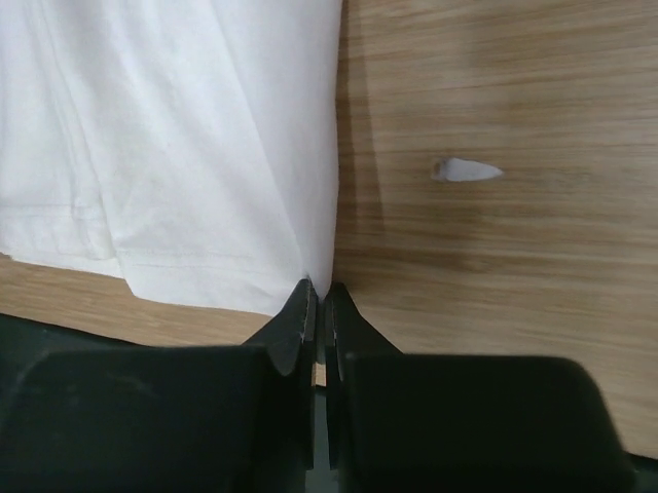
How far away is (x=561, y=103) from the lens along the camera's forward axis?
0.336ft

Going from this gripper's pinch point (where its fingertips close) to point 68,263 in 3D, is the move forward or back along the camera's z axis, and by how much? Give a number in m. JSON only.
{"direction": "forward", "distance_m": 0.065}

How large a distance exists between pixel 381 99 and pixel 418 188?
29 millimetres

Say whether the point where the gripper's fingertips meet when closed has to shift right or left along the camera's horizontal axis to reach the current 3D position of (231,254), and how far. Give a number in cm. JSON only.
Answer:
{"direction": "left", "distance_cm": 3.7}

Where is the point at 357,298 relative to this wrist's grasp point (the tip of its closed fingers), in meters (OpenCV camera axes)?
(0.013, 0.002, 0.001)

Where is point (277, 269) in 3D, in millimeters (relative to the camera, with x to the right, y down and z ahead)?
(-20, 9, 154)

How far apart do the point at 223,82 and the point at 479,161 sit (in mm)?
88

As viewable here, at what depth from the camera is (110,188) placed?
0.570 ft

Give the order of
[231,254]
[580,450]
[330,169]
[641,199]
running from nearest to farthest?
[580,450] < [641,199] < [330,169] < [231,254]

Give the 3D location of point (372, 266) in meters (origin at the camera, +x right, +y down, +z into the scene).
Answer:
(0.015, 0.007, 0.143)

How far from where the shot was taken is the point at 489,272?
12.7cm

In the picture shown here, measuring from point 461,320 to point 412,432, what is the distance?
110mm

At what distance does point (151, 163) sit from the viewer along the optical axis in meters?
0.160

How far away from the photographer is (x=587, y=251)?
4.44 inches

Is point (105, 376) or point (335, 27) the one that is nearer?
point (105, 376)

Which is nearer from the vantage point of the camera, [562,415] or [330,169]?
[562,415]

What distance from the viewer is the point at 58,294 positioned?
238mm

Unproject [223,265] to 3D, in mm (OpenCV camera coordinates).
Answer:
(-44, 8, 165)

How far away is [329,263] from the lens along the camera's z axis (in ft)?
0.474

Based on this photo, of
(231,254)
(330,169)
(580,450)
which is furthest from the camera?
(231,254)

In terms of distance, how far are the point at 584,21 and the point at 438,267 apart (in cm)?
7.6

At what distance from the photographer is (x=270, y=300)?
16.2 centimetres

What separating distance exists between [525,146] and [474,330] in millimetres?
62

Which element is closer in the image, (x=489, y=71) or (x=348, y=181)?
(x=489, y=71)

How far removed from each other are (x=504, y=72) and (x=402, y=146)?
1.32 inches

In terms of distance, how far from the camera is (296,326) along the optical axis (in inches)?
3.93

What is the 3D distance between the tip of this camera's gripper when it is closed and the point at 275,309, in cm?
2.5
